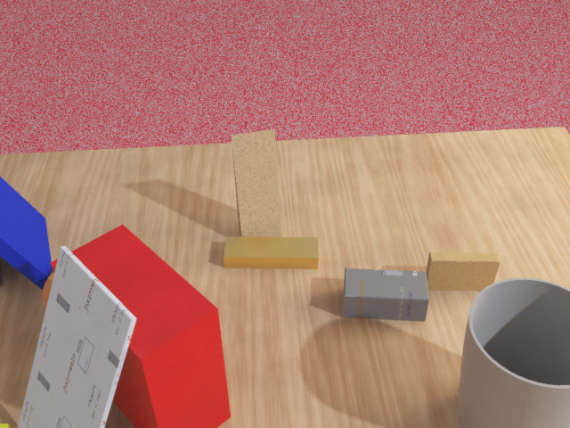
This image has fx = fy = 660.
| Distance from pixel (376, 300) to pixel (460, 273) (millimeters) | 90 millimetres |
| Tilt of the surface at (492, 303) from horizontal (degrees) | 87 degrees |
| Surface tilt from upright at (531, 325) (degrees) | 4 degrees |
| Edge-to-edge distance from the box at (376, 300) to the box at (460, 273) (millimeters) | 6 millimetres |
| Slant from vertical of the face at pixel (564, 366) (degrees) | 5 degrees |
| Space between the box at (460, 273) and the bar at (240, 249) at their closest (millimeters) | 104 millimetres |
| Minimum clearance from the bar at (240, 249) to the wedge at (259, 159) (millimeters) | 4 millimetres |
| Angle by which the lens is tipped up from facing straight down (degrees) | 50 degrees |
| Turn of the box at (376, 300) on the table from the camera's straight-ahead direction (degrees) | 85 degrees |
